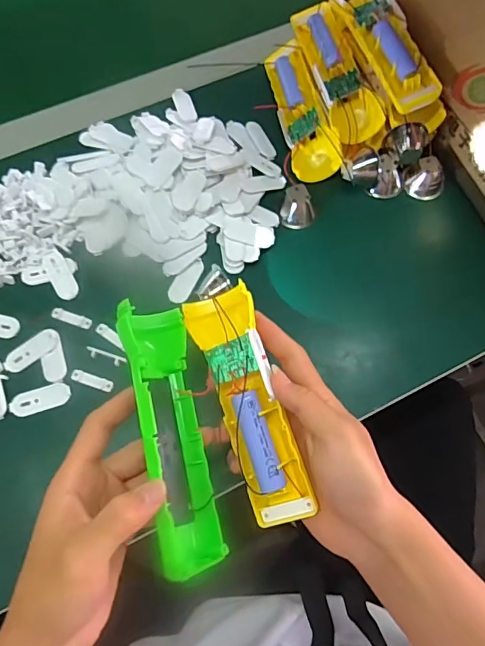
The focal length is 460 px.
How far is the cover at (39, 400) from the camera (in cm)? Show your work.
Edge pixels: (9, 409), (70, 390)
Physical size: about 5.5 cm
Size in pixels = sqrt((70 - 9)^2 + (409 - 390)^2) = 64 px
Distance = focal length * physical size / size in pixels = 460 * 5.5 / 64 = 39.5 cm
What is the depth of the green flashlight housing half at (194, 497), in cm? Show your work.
Edge pixels: (129, 301), (184, 582)
Physical size: about 17.5 cm
Size in pixels = sqrt((184 - 129)^2 + (582 - 301)^2) = 286 px
Distance = focal length * physical size / size in pixels = 460 * 17.5 / 286 = 28.1 cm
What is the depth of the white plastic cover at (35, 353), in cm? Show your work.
Edge pixels: (5, 369), (58, 333)
Physical size: about 5.6 cm
Size in pixels = sqrt((58 - 5)^2 + (369 - 333)^2) = 64 px
Distance = focal length * physical size / size in pixels = 460 * 5.6 / 64 = 40.2 cm
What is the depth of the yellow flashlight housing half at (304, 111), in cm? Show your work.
Edge pixels: (286, 43), (322, 181)
Physical size: about 14.9 cm
Size in pixels = sqrt((322 - 286)^2 + (181 - 43)^2) = 143 px
Distance = focal length * physical size / size in pixels = 460 * 14.9 / 143 = 47.9 cm
